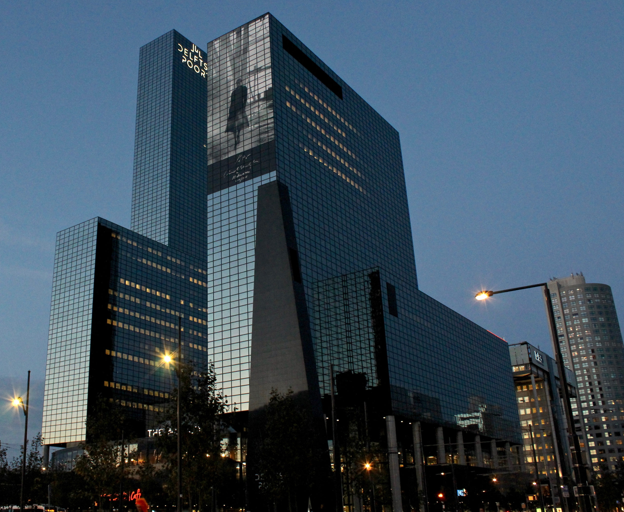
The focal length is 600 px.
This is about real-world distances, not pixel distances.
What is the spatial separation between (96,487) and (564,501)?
42.0 metres

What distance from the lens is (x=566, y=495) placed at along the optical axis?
24922 mm

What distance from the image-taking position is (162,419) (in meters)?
50.6

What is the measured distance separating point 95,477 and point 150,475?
968 cm

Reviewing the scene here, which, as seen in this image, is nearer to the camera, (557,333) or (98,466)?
(557,333)

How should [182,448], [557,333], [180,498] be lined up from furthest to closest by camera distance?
[182,448] > [180,498] > [557,333]

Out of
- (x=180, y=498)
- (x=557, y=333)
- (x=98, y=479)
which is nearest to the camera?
(x=557, y=333)

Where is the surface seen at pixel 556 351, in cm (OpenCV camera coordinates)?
(928, 361, 2291)

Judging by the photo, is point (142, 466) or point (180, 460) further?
point (142, 466)

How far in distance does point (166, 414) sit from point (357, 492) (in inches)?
1208

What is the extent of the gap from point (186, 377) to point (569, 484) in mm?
33731

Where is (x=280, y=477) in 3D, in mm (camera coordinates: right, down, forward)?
(-3386, 23912, 65250)

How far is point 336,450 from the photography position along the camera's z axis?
34.0 metres

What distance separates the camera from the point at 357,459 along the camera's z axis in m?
71.3

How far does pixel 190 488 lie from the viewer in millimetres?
47938

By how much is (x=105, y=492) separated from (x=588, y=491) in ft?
169

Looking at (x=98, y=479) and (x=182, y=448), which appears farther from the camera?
(x=98, y=479)

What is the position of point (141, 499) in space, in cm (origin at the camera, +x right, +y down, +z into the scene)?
(-581, 830, 2059)

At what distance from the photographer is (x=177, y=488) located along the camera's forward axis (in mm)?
42969

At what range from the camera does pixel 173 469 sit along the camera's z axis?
46969 millimetres

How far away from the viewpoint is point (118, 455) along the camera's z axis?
62.2 metres

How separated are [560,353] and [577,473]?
417 centimetres

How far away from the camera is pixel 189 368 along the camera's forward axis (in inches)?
1999
